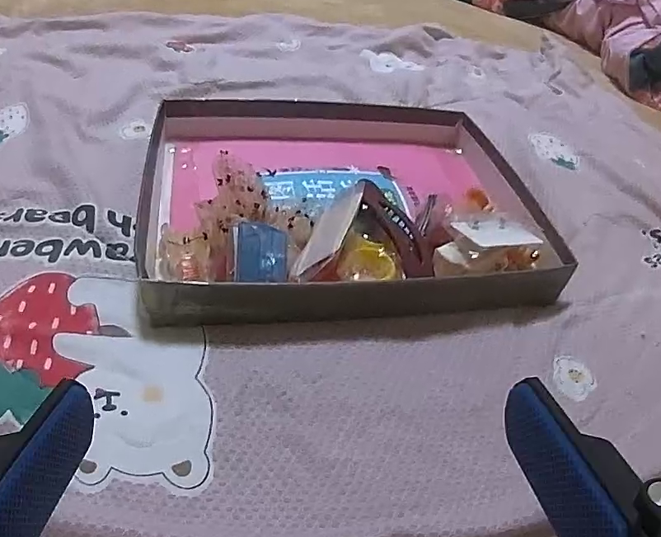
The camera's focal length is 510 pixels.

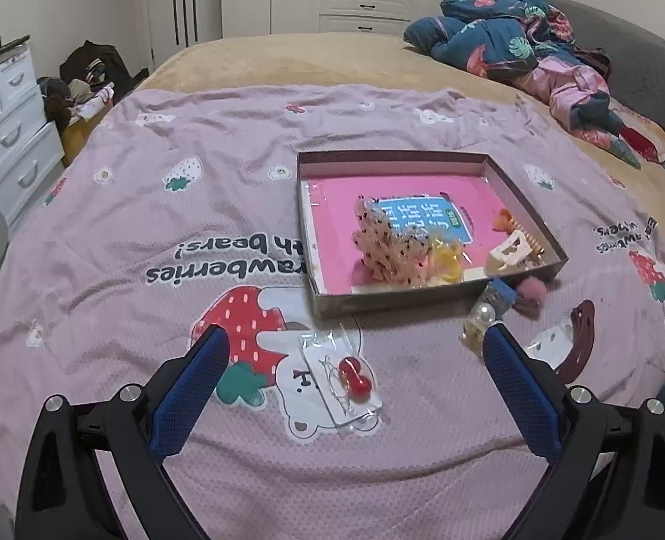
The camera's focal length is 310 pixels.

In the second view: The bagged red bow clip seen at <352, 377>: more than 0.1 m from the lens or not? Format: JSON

{"result": true}

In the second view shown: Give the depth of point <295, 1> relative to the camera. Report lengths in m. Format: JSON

{"result_m": 1.768}

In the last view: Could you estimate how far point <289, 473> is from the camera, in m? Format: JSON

{"result_m": 0.189}

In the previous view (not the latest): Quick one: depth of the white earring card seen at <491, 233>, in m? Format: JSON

{"result_m": 0.348}

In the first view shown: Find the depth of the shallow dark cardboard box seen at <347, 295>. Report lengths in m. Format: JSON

{"result_m": 0.302}

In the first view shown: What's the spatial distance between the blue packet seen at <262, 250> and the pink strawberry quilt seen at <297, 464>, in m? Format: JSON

{"result_m": 0.128}

